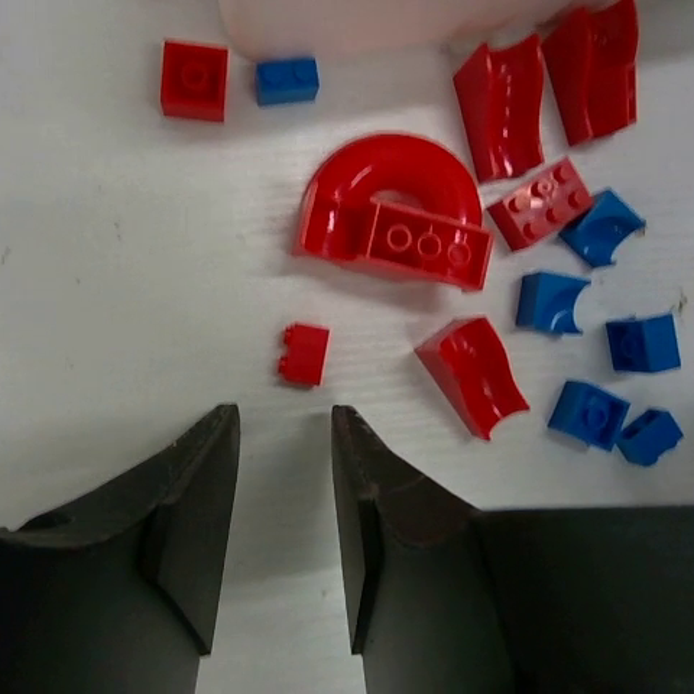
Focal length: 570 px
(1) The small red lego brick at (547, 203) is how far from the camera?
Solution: 6.1 in.
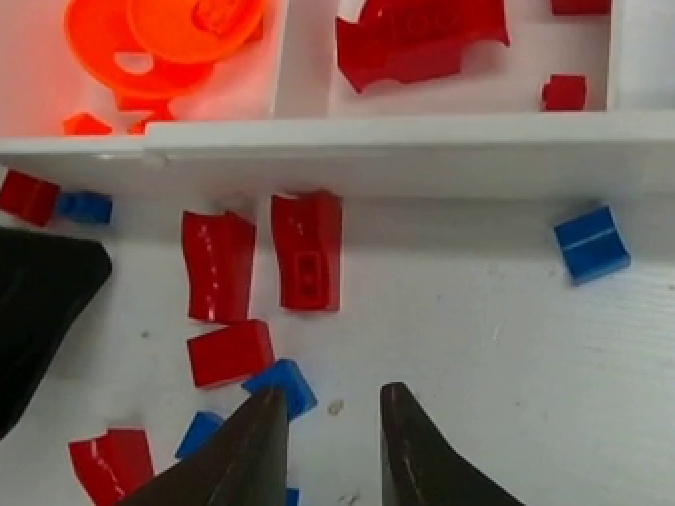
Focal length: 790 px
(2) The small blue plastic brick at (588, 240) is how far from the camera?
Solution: 8.3 in.
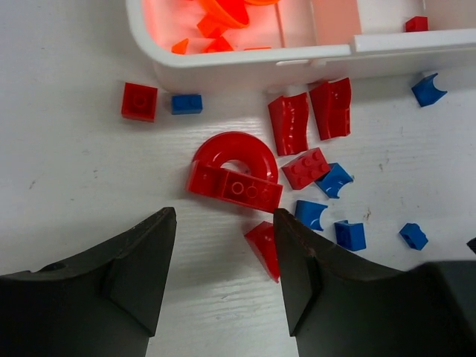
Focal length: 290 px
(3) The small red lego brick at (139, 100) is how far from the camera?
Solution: 5.8 in.
